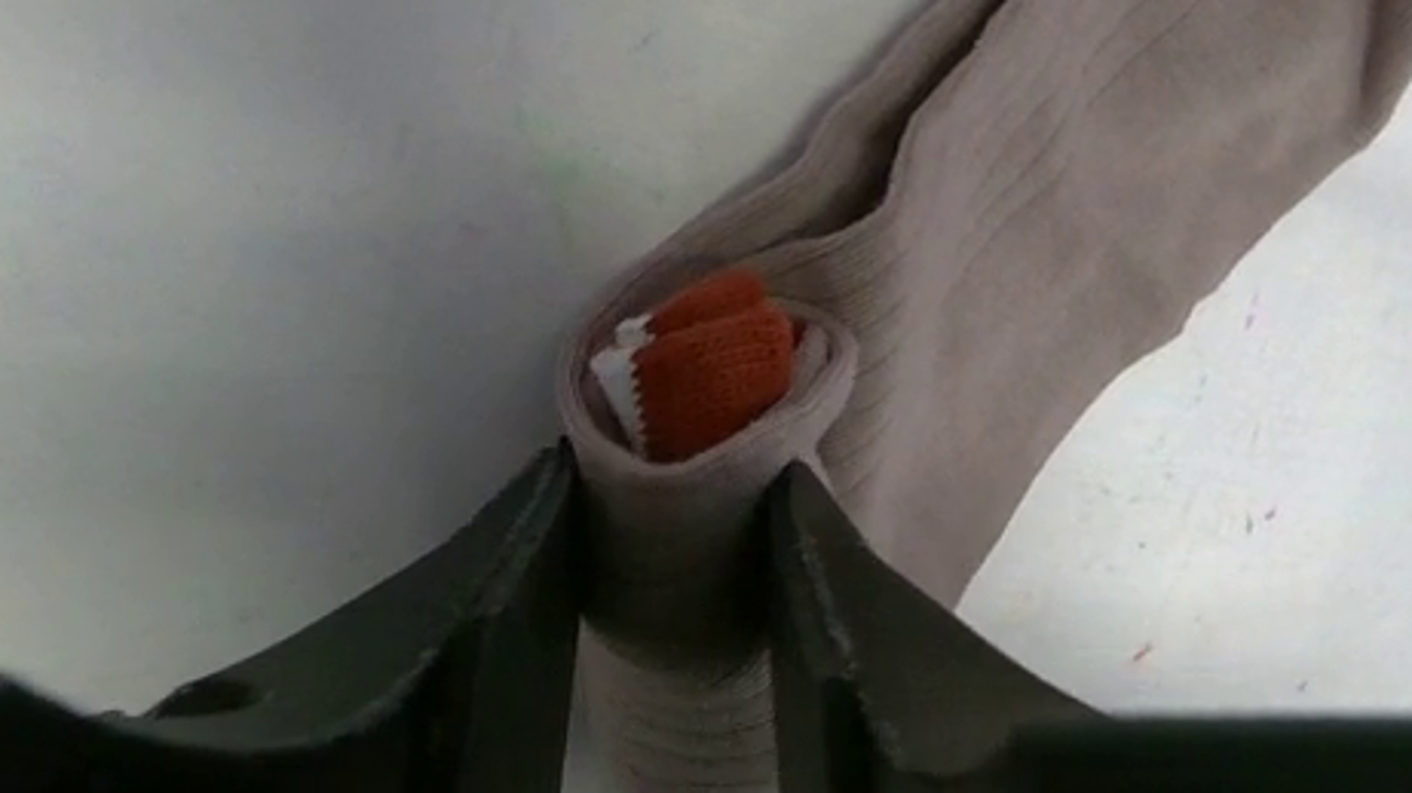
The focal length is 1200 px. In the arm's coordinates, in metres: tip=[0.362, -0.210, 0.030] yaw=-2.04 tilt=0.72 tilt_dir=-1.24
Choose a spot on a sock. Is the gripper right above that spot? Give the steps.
Sock: at (1196, 22)
Spot straight below the gripper: (677, 480)
Offset right in the image ≈ 0.096 m
Offset up in the image ≈ 0.049 m
Image right, in the arm's axes = (cos(yaw), sin(yaw)) = (cos(-2.04), sin(-2.04)) = (-0.452, -0.892)
Image up, in the arm's axes = (-sin(yaw), cos(yaw)) = (0.892, -0.452)
Move = offset right · image right + offset up · image up = 0.096 · (-0.452, -0.892) + 0.049 · (0.892, -0.452) = (0.000, -0.108) m
Goal = tip + move = (0.362, -0.210) + (0.000, -0.108) = (0.362, -0.318) m
Distance to move = √(0.000² + (-0.108)²) = 0.108 m
Lined up (within 0.02 m)? 0.108 ≥ 0.02, so no
